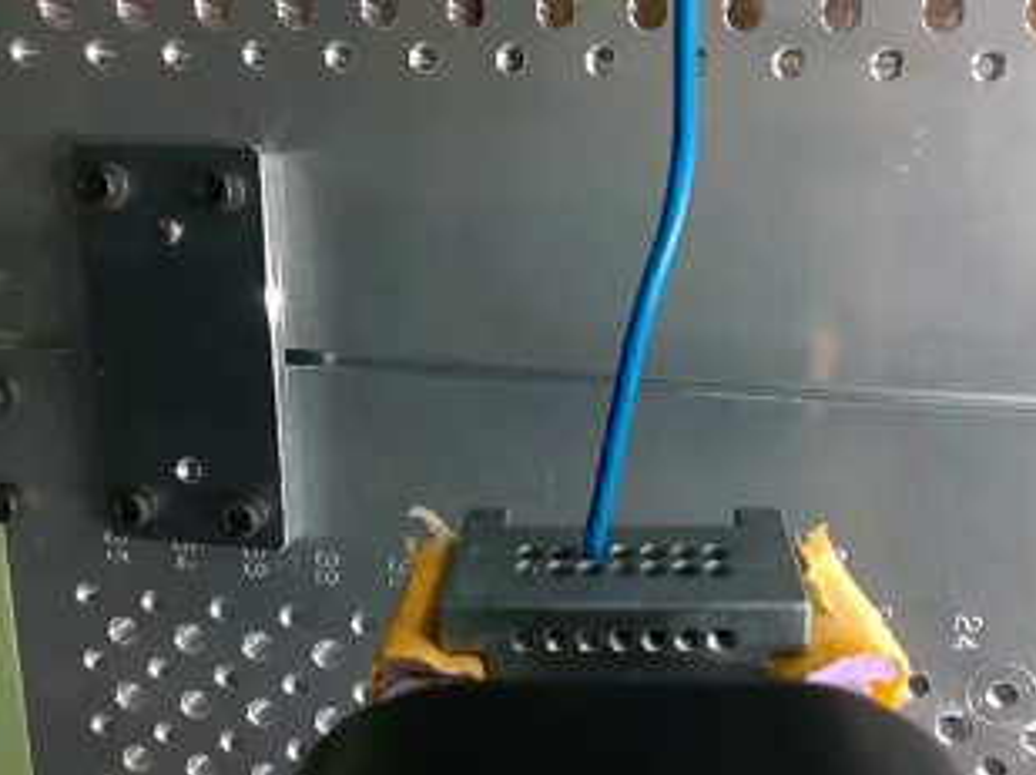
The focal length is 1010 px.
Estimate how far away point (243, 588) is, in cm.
26.9
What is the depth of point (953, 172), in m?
0.212
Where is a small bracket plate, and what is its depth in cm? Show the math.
Pixel: (169, 196)
Edge pixels: (163, 147), (204, 540)
Span in pixels = sqrt((204 - 163)^2 + (540 - 147)^2) = 395 px
Physical span ≈ 9.8 cm
Distance from the camera = focal length * physical span / span in pixels = 1010 * 9.8 / 395 = 25.1 cm
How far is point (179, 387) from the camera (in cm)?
25.3
